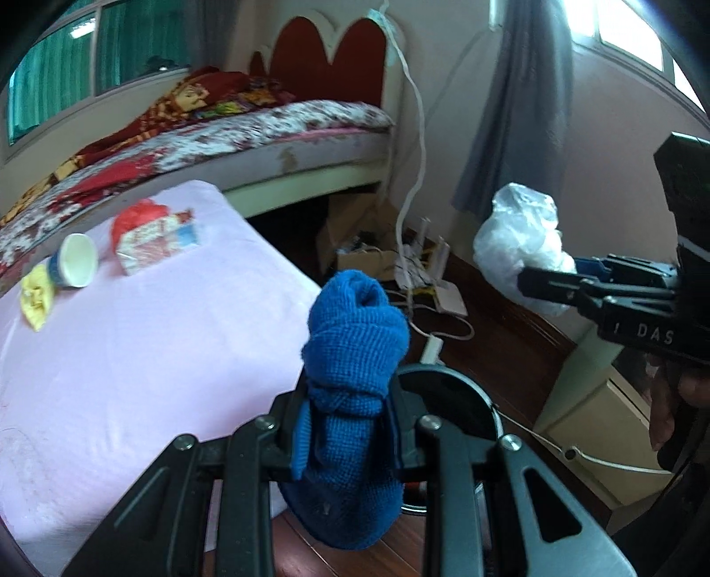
Checking: how far is the red bag at x=138, y=217 from my camera right now (mm)? Roughly is fine. Just the number.

277

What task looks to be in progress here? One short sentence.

It looks like items are being picked up with grippers, probably to tidy up or throw away rubbish.

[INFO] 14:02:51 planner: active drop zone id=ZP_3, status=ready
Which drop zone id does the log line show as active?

ZP_3

how far the spot at x=146, y=354 from the surface at x=355, y=328
Answer in mm. Roughly is fine. Just the number.

198

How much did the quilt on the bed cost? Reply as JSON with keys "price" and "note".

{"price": null, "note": "can't tell the price from a photo"}

what's the real distance the spot at x=155, y=240 to the surface at x=279, y=235
Answer in mm. Roughly is fine. Just the number.

887

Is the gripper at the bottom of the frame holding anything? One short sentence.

Yes, it's holding a rolled-up blue knitted cloth item between its jaws.

what is distance of the spot at x=146, y=354 to the camera
Answer in mm. Roughly is fine. Just the number.

183

